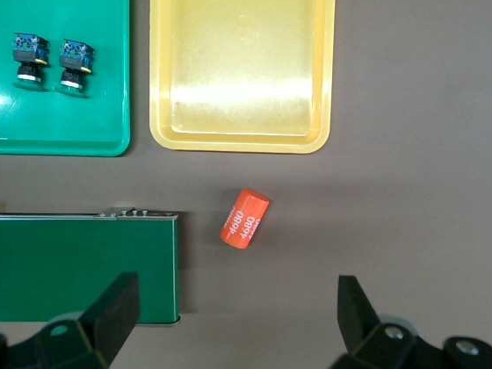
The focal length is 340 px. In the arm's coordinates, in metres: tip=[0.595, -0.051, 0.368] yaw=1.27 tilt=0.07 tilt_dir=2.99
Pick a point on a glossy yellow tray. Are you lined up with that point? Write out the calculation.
Glossy yellow tray: at (242, 15)
Spot straight below the gripper: (257, 186)
Offset right in the picture ≈ -0.018 m
Offset up in the picture ≈ 0.259 m
Picture right, in the arm's axes = (cos(yaw), sin(yaw)) = (cos(1.27), sin(1.27)) = (0.296, 0.955)
Picture up, in the arm's axes = (-sin(yaw), cos(yaw)) = (-0.955, 0.296)
Move = offset right × picture right + offset up × picture up = -0.018 × (0.296, 0.955) + 0.259 × (-0.955, 0.296) = (-0.253, 0.059) m
Goal = tip + move = (0.595, -0.051) + (-0.253, 0.059) = (0.342, 0.008) m
Distance to move = √((-0.253)² + 0.059²) = 0.260 m
Lined up (within 0.02 m)? 0.260 ≥ 0.02, so no
